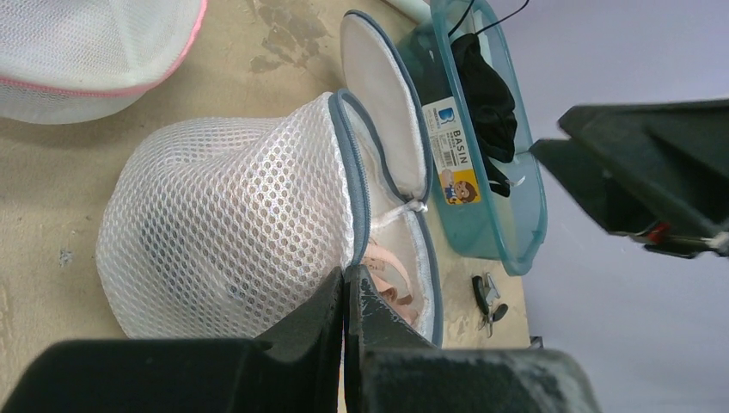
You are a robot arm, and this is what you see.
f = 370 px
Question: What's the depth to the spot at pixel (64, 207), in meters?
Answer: Maybe 0.186 m.

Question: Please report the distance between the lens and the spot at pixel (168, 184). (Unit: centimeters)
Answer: Close to 14.9 cm.

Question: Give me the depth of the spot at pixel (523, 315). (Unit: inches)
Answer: It's roughly 27.3 in from the lens.

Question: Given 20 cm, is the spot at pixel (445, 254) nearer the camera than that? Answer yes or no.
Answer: No.

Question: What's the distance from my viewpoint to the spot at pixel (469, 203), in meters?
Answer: 0.441 m, roughly.

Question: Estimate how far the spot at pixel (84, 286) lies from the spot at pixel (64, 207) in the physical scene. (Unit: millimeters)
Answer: Somewhere around 41 mm.

